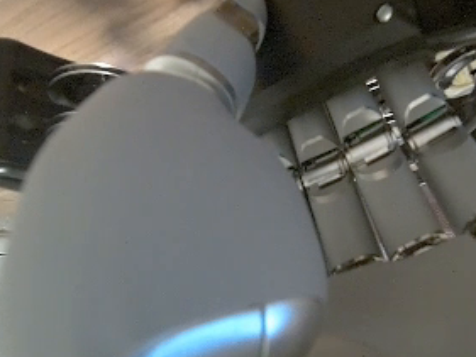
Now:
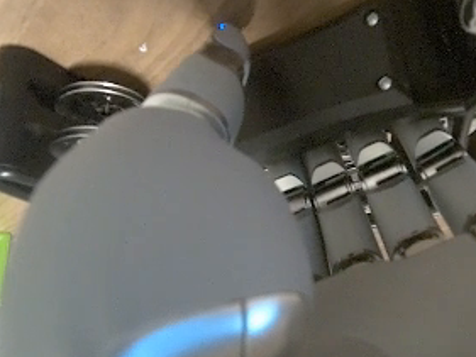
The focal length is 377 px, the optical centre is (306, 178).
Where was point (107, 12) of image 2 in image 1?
out of view
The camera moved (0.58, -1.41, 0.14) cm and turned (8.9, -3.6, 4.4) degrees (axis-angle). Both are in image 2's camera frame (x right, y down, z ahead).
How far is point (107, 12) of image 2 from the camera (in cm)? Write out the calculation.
Match in image 1: out of view, so can't triangulate
Depth ≈ 12.9 cm
